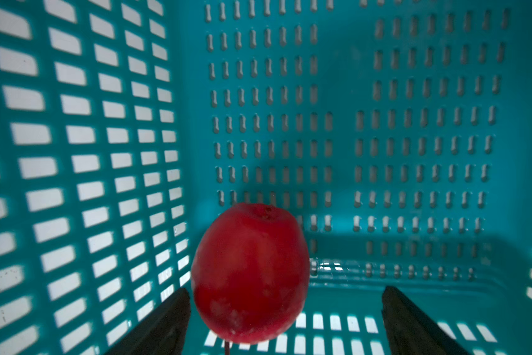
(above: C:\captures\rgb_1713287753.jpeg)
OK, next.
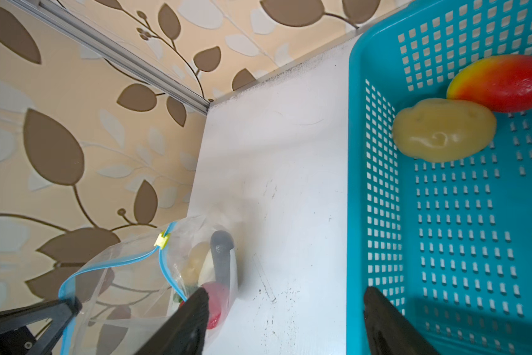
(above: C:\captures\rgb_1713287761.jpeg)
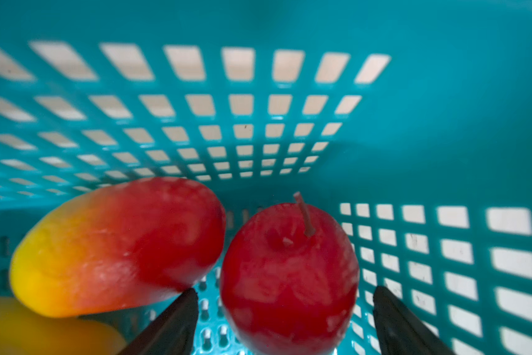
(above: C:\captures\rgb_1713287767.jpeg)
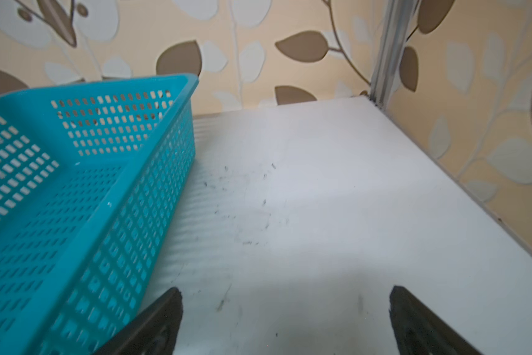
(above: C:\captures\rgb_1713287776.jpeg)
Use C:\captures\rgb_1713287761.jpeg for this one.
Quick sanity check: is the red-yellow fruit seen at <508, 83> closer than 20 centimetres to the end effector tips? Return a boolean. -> False
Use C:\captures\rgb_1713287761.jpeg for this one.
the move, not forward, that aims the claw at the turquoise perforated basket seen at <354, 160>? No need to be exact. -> Right 7 centimetres; up 1 centimetre.
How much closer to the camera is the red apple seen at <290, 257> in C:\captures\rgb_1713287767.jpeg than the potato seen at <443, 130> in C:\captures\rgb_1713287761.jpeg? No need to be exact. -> 13 centimetres.
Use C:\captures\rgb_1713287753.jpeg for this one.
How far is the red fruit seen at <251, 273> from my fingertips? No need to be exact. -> 2 centimetres.
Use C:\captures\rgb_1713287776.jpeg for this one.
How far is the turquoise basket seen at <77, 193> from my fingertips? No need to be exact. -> 34 centimetres.
